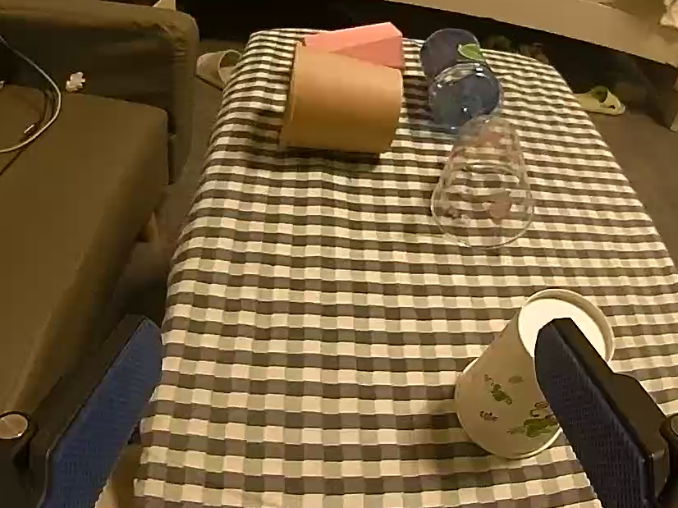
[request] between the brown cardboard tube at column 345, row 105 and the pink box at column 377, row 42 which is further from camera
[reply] the pink box
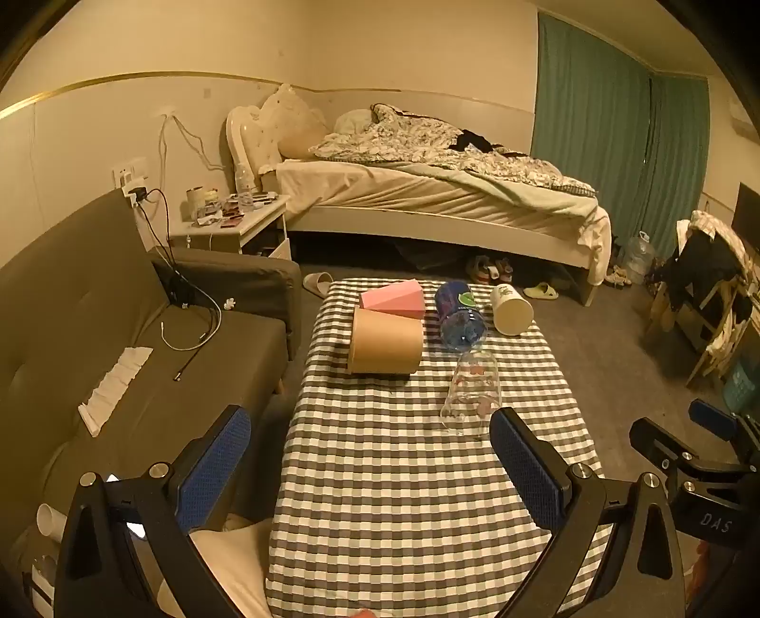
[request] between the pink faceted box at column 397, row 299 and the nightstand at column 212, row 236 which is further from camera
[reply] the nightstand
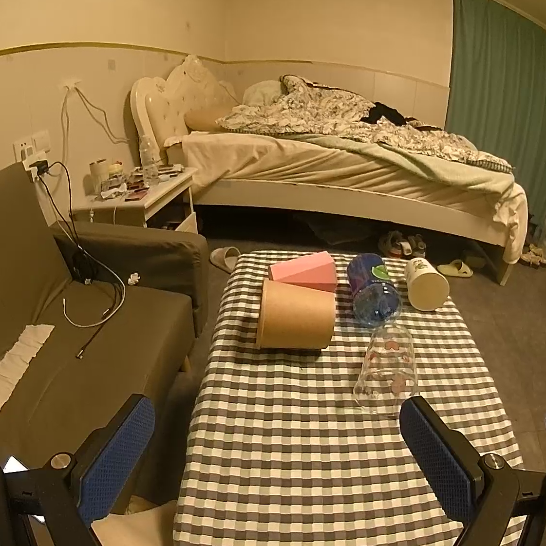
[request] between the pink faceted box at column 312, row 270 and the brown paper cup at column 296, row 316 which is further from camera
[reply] the pink faceted box
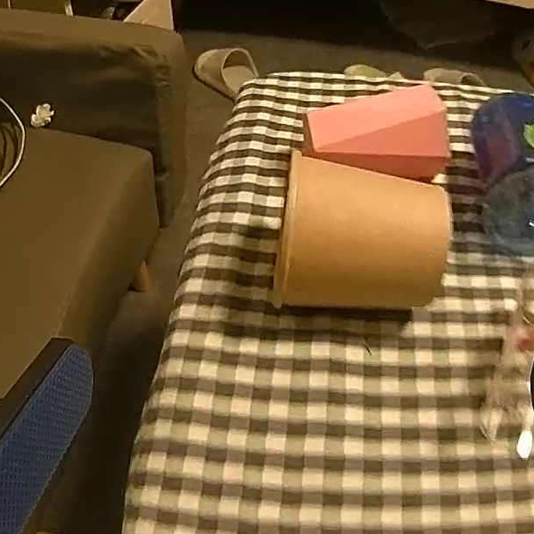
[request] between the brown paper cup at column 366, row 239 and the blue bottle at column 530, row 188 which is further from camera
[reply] the blue bottle
